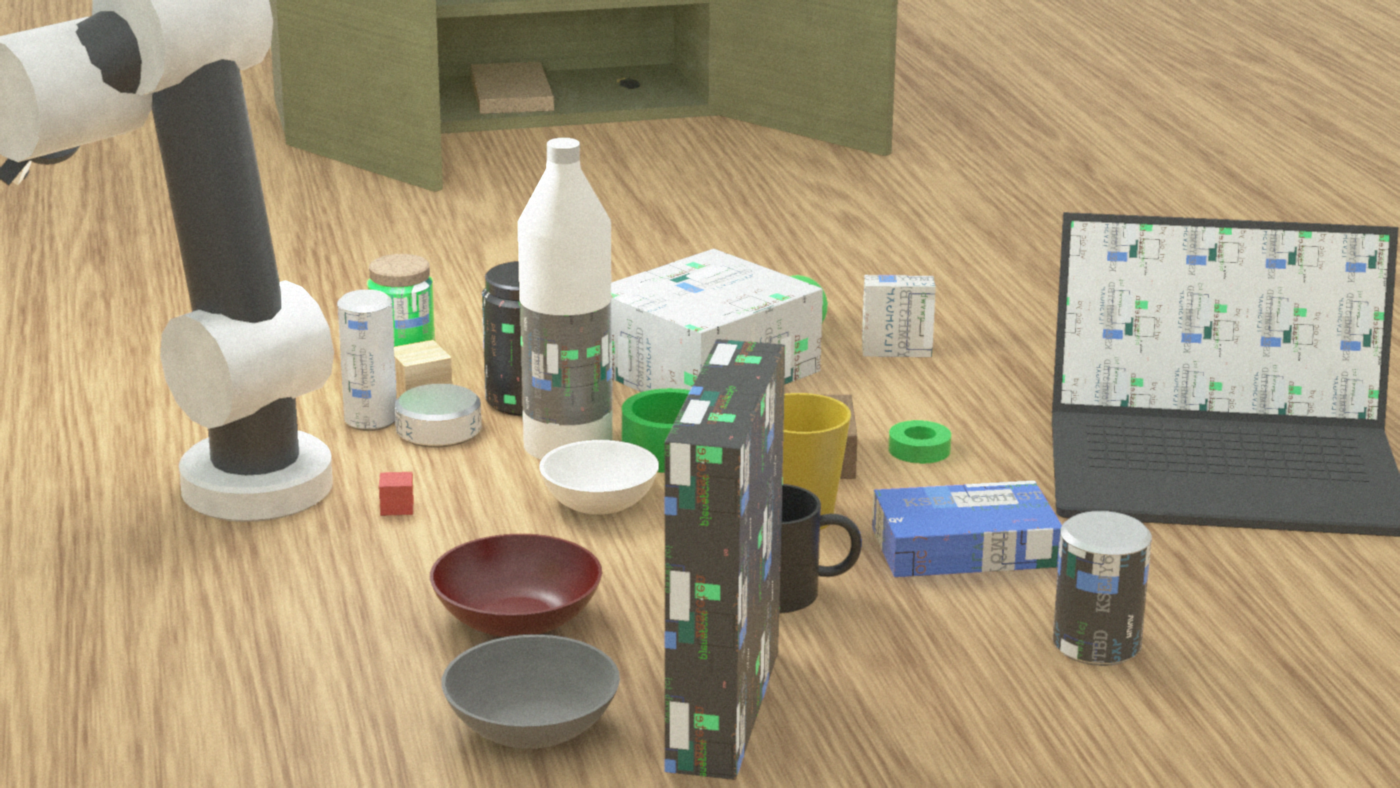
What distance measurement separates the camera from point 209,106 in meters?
2.127

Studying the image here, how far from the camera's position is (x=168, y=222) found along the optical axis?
9.732 feet

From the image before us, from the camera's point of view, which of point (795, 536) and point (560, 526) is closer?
point (795, 536)

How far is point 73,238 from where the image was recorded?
2.912m

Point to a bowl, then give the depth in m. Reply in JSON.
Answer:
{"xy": [599, 475], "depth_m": 2.296}

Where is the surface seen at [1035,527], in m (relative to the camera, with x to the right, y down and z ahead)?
(0.298, 0.118, 2.138)

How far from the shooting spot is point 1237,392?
241.5cm

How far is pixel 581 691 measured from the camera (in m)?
1.926

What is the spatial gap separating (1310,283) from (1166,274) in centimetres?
14.2

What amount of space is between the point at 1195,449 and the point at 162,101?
1033 mm

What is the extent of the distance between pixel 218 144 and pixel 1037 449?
2.772ft

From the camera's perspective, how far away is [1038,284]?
2794 mm

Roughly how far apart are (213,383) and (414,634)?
32.3 cm

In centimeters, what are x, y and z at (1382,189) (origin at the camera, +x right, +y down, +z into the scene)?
(88.1, -26.4, 311.3)

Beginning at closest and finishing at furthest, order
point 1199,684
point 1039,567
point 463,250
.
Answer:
point 1199,684, point 1039,567, point 463,250

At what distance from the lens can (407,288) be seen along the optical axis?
8.135 ft

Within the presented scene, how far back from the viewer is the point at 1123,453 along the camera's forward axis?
2344 mm

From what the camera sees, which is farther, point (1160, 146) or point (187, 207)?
point (1160, 146)
